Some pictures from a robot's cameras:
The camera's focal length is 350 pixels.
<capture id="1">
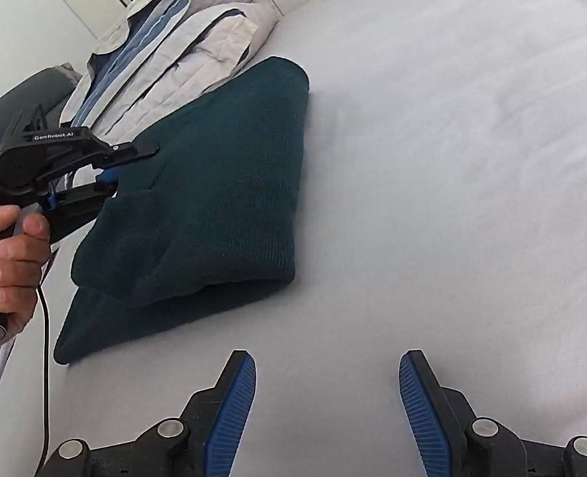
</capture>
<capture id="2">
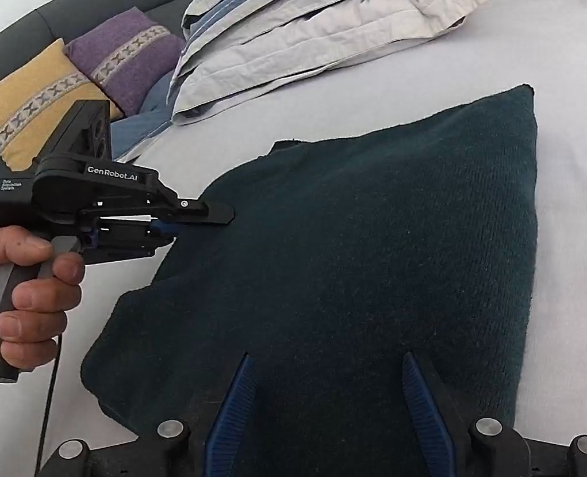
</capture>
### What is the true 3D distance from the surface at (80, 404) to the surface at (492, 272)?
0.304 metres

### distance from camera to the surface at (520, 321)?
0.120 metres

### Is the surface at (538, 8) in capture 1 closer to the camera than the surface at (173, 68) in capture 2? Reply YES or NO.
YES

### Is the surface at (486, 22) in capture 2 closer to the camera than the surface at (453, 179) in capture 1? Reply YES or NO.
NO

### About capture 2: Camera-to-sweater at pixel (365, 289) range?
0.149 metres

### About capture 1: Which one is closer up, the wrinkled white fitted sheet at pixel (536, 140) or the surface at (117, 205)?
The wrinkled white fitted sheet at pixel (536, 140)

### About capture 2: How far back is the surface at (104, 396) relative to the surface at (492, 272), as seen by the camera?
0.069 metres

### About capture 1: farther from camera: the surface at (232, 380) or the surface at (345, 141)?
The surface at (345, 141)

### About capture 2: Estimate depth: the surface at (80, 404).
0.235 metres

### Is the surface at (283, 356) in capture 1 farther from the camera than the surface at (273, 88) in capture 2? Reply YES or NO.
NO

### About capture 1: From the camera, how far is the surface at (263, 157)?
0.250 metres

